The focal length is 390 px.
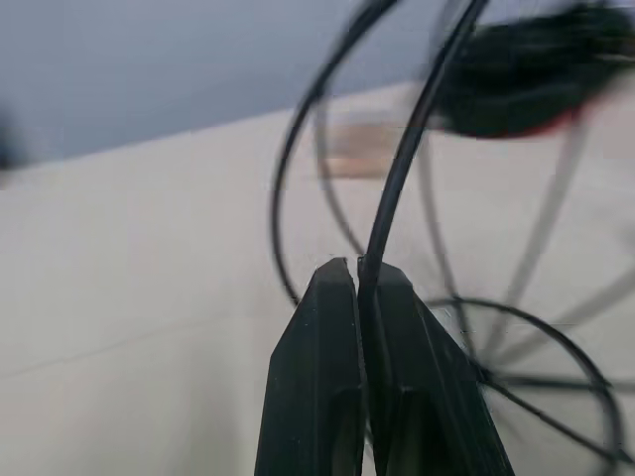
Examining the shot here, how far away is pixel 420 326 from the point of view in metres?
0.068

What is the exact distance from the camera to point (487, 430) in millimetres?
57

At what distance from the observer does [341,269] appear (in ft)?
0.271

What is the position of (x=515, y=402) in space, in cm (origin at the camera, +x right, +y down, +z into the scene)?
(9.7, 8.0, 19.1)

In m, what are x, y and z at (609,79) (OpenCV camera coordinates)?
(0.318, -0.175, 0.421)

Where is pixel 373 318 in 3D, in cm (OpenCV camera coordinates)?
(1.0, 1.4, 7.0)

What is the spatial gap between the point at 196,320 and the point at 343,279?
22.0 centimetres

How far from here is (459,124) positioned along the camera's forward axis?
430 mm

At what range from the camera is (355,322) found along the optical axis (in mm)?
68

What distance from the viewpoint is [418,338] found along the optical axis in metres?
0.066

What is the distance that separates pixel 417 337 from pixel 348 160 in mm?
349

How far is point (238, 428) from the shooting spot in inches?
8.22

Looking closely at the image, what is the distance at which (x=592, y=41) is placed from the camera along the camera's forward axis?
16.20 inches

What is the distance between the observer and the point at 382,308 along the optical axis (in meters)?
0.071
